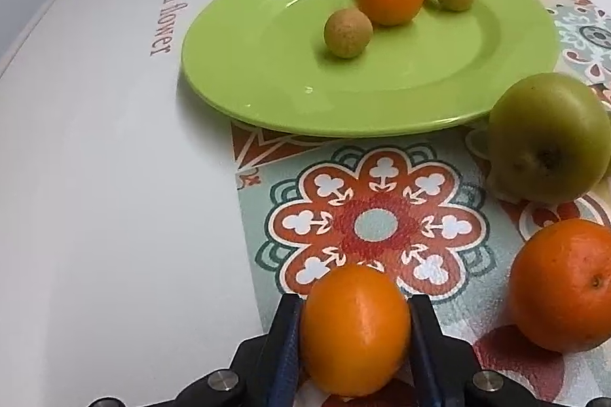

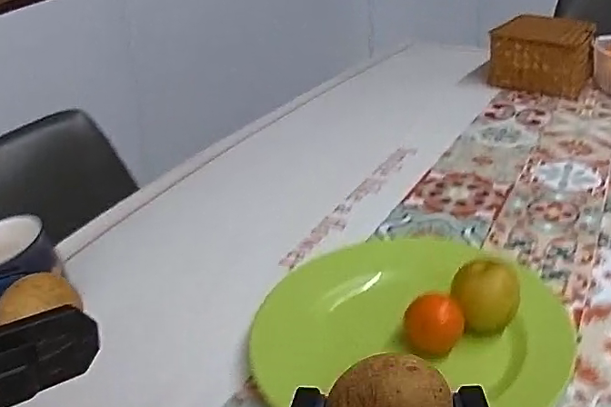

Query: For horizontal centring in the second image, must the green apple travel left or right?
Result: Left
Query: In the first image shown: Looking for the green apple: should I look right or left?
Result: Right
